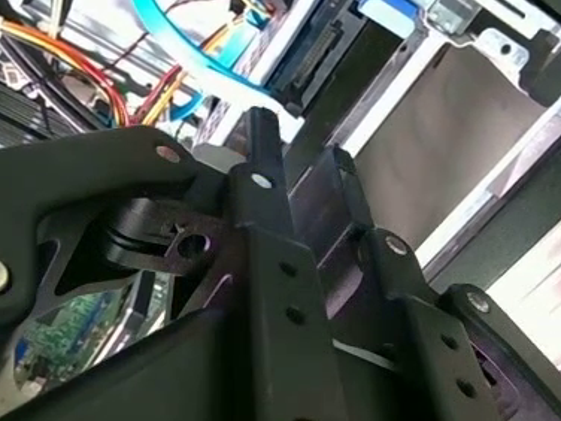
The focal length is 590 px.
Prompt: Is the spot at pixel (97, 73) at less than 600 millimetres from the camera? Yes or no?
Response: Yes

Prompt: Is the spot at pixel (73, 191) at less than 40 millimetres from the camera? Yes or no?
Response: No

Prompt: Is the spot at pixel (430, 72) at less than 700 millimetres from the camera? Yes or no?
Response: Yes

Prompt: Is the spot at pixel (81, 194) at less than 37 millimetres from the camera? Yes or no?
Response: No

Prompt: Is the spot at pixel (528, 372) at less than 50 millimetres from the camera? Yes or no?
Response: No

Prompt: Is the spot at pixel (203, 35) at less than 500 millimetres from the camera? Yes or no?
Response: Yes

